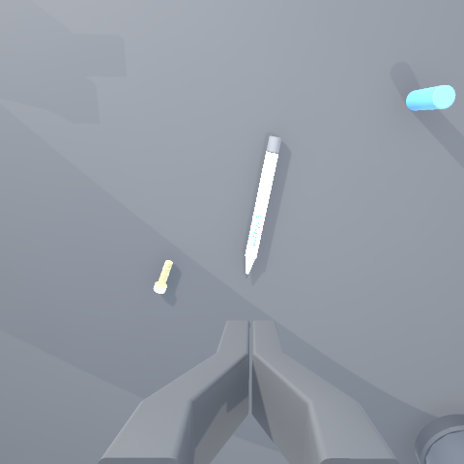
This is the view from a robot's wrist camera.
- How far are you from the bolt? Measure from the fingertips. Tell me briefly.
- 26.1 centimeters.
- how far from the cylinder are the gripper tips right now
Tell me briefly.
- approx 25.1 centimeters
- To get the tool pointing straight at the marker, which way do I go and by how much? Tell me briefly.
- I'd say 1.0 centimeters right and 1.0 centimeters up.
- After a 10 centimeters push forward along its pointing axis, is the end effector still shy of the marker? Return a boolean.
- true
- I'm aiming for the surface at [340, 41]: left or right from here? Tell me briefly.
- Right, that's it.
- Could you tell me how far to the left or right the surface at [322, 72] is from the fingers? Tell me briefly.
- For the surface at [322, 72]: 6.3 centimeters right.
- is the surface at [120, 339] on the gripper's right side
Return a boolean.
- false
